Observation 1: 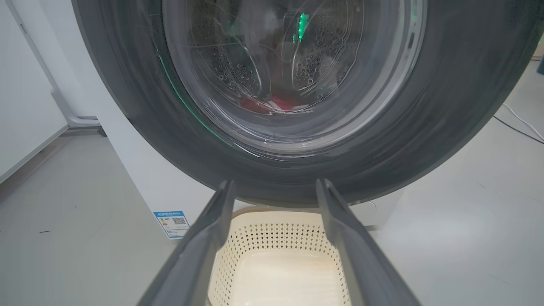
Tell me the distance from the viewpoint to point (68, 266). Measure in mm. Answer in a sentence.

The camera is 381 mm from point (68, 266).

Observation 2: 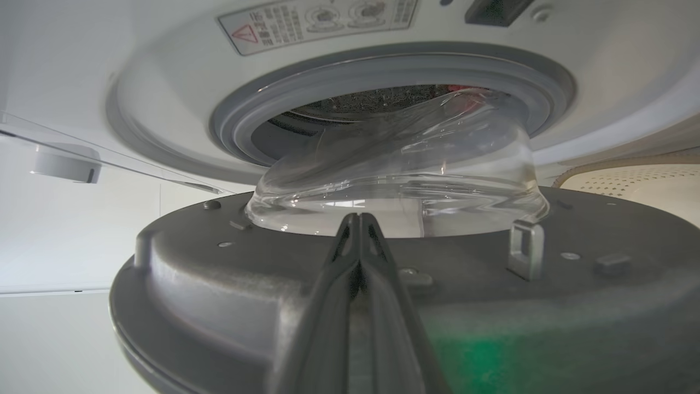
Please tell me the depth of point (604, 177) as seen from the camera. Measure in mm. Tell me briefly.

331 mm.

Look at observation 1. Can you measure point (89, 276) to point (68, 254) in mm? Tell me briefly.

~69 mm

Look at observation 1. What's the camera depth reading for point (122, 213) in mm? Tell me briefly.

About 489 mm from the camera.

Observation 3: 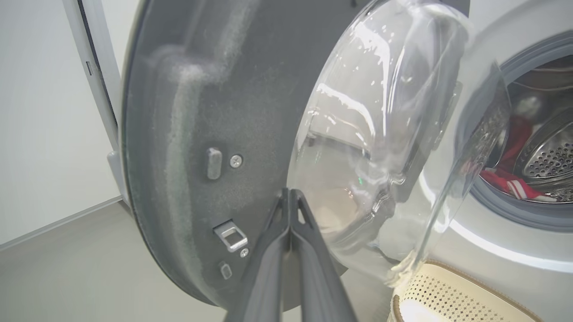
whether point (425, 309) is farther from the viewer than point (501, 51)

yes

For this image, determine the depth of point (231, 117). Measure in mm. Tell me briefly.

91 mm, roughly.

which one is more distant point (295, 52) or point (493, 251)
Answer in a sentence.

Point (493, 251) is the farther one.

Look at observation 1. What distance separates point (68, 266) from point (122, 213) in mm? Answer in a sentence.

They're about 139 mm apart.

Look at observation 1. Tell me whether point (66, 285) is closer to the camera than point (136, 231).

yes

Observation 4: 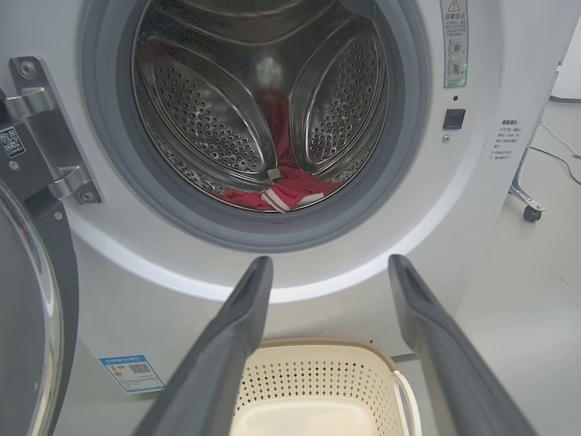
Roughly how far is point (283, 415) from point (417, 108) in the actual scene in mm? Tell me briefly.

Estimated: 490 mm.

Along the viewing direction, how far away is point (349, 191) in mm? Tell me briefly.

361 mm or so.

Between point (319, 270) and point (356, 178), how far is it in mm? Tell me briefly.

Approximately 145 mm.

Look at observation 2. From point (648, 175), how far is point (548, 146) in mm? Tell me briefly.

Close to 126 mm.

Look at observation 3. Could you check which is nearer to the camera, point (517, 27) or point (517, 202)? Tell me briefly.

Closer: point (517, 27)

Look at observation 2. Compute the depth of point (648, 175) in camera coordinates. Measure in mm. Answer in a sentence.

The depth is 290 mm.

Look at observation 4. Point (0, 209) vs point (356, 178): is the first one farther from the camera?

no

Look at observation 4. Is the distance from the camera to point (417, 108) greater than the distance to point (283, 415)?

no

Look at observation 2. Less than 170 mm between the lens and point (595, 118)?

no

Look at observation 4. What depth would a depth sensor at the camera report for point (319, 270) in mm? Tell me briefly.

422 mm, roughly.

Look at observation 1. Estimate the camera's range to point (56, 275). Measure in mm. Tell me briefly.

365 mm from the camera.

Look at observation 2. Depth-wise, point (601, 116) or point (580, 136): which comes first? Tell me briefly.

Going with point (601, 116).

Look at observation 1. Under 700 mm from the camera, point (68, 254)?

yes

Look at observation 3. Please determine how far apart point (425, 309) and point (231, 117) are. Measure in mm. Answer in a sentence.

That's roughly 685 mm.

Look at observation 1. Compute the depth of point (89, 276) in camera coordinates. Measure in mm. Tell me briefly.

Roughly 380 mm from the viewpoint.

